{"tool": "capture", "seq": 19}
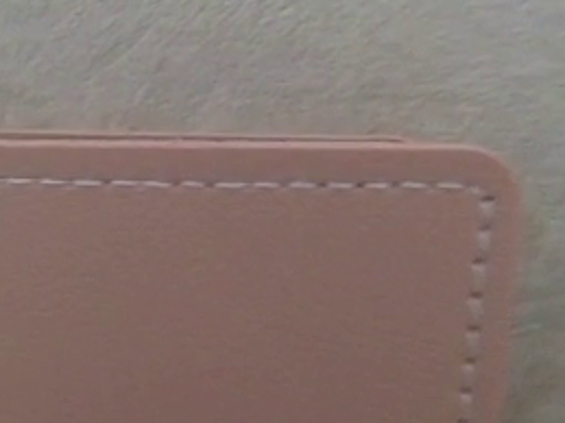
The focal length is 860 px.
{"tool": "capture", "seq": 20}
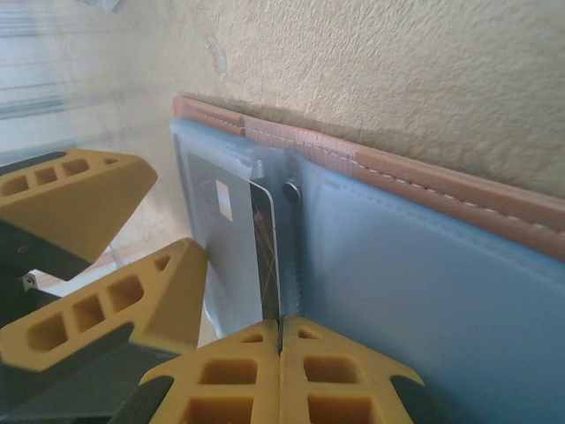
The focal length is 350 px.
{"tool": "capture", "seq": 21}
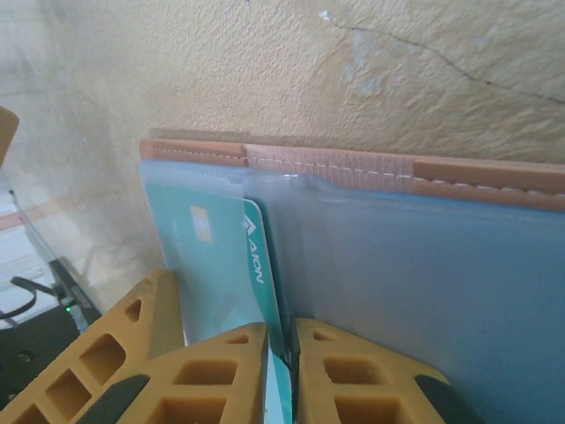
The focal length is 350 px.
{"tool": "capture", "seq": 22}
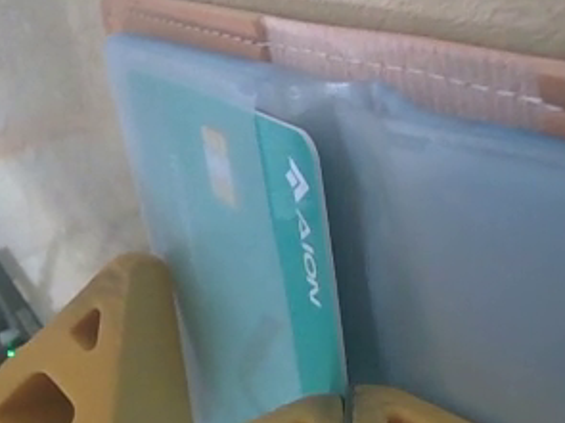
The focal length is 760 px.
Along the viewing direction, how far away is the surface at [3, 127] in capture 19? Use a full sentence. The distance between the lens and the surface at [3, 127] in capture 19 is 9.7 cm.
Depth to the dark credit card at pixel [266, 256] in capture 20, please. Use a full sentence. The distance from the camera to the dark credit card at pixel [266, 256] in capture 20 is 9.9 cm.
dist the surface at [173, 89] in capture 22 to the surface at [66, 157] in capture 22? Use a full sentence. A straight line from the surface at [173, 89] in capture 22 to the surface at [66, 157] in capture 22 would be 12.2 cm long.
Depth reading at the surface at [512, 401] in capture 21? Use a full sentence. From where the picture was taken, the surface at [512, 401] in capture 21 is about 5.9 cm away.
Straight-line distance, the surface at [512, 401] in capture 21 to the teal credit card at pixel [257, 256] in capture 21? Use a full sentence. Taking depth into account, the surface at [512, 401] in capture 21 and the teal credit card at pixel [257, 256] in capture 21 are 5.7 cm apart.
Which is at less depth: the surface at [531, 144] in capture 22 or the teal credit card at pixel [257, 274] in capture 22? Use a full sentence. In the depth comparison of the surface at [531, 144] in capture 22 and the teal credit card at pixel [257, 274] in capture 22, the closer one is the surface at [531, 144] in capture 22.
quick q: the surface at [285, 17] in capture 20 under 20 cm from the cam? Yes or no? Yes.
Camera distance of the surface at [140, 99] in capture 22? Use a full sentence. The depth of the surface at [140, 99] in capture 22 is 12.4 cm.
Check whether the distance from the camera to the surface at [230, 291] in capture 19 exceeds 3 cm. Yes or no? Yes.
